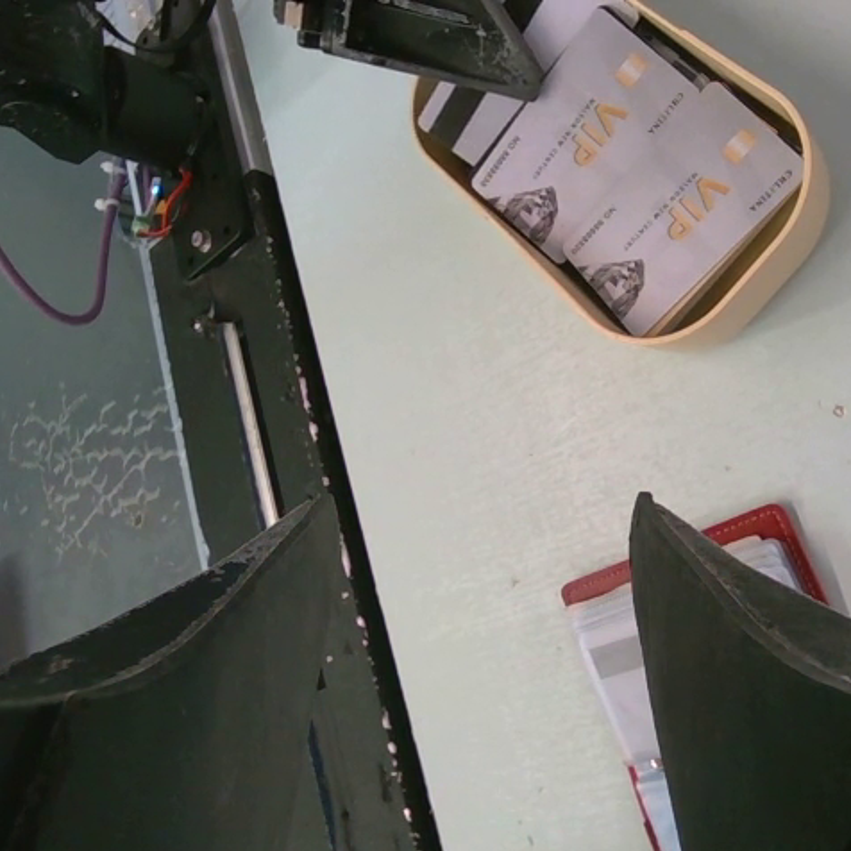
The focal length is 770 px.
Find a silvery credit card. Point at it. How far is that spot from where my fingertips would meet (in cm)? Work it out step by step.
Where the fingertips would meet: at (481, 517), depth ≈ 14.9 cm
Silvery credit card: at (617, 93), depth ≈ 31.0 cm
Ahead = object depth - fingertip depth = 31.0 - 14.9 = 16.1 cm
Right of the fingertips ≈ 5.3 cm
Down from the fingertips ≈ -15.2 cm
Distance = √(ahead² + right² + down²) = √(16.1² + 5.3² + (-15.2)²) = 22.8 cm
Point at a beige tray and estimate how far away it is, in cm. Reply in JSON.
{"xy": [775, 254], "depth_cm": 26.2}
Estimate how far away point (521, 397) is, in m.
0.36
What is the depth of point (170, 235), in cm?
52.6
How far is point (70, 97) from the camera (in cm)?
41.5
